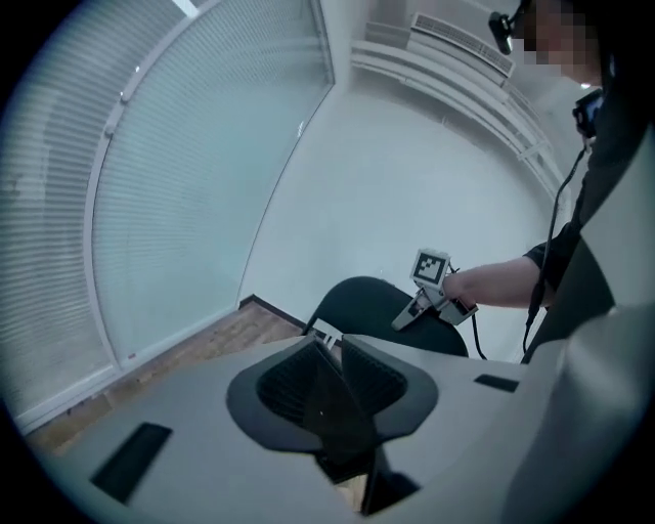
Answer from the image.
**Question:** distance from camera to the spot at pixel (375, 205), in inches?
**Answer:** 53.2 in

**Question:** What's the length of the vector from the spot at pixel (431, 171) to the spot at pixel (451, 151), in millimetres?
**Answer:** 410 mm

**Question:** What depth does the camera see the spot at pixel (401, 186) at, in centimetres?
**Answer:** 130.1 cm

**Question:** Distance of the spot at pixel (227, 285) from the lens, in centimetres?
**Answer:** 117.2 cm

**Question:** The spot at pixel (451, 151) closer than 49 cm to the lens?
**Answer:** no

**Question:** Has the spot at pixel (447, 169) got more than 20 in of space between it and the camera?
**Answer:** yes

